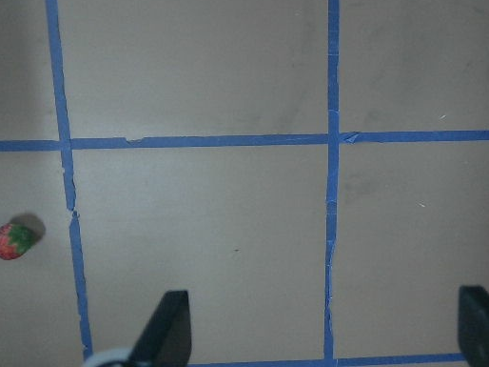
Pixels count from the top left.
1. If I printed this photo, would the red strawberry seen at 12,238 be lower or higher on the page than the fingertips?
higher
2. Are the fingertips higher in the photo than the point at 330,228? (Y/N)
N
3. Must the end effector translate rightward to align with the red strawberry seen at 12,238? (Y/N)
N
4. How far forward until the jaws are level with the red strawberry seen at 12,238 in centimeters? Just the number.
21.8
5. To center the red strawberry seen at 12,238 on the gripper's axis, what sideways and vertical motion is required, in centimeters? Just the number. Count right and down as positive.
(-25.5, 5.2)
